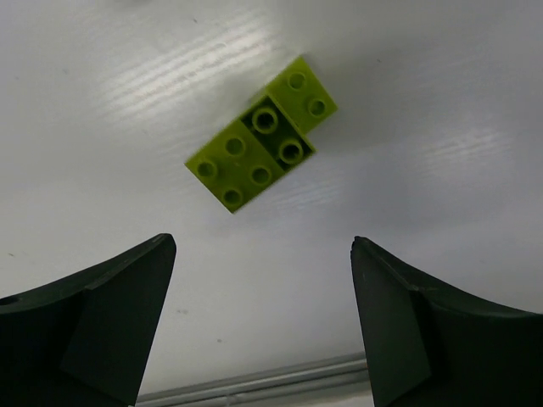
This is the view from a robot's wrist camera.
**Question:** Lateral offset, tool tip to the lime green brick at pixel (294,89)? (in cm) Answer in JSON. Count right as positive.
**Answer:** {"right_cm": 1.6}

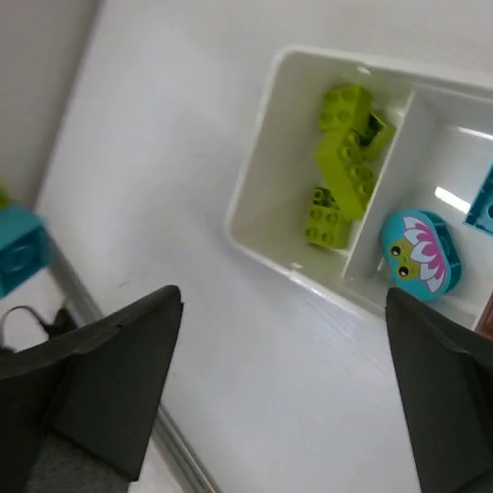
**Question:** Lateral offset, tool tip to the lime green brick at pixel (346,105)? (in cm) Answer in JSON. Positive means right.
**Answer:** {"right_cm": 4.0}

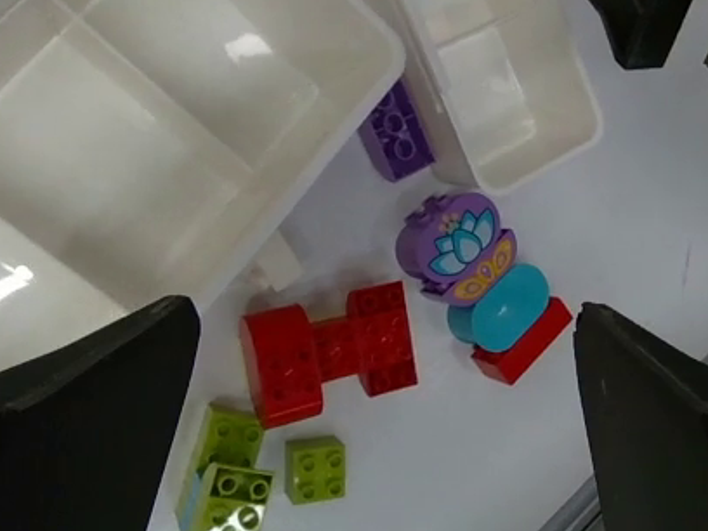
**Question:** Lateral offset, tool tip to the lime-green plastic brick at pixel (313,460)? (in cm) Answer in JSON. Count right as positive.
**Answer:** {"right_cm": -4.7}

